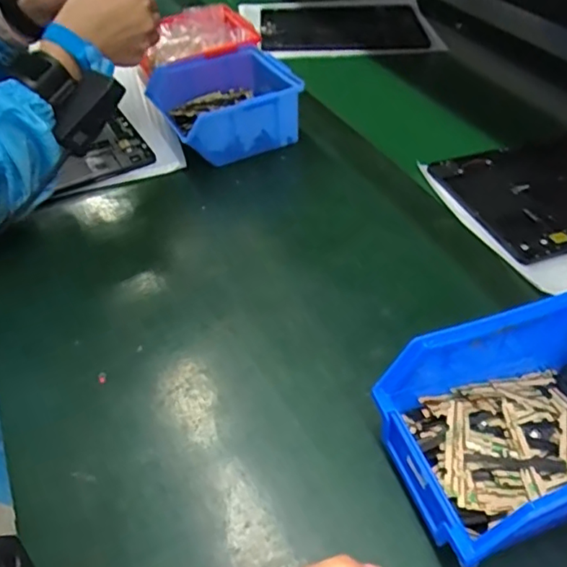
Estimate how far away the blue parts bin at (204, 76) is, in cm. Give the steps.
Edge pixels: (145, 90), (303, 90)
True span ≈ 16.7 cm
Apparent span = 303 − 145 = 158 px
Focal length ≈ 570 px
Distance = focal length × true span ÷ apparent span = 570 × 16.7 ÷ 158 = 60.2 cm
